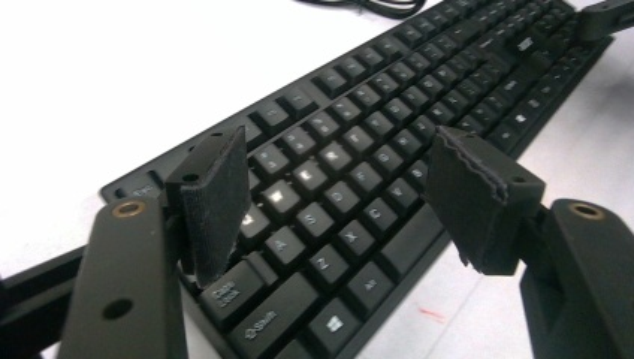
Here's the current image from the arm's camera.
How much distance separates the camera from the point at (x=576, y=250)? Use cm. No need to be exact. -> 6 cm.
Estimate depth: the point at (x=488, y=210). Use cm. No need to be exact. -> 8 cm.
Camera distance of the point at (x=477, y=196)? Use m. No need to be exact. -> 0.09 m.
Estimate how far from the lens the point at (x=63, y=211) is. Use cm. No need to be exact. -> 15 cm.
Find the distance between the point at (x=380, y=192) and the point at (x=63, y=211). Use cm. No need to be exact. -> 15 cm.
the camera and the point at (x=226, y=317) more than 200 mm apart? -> No.
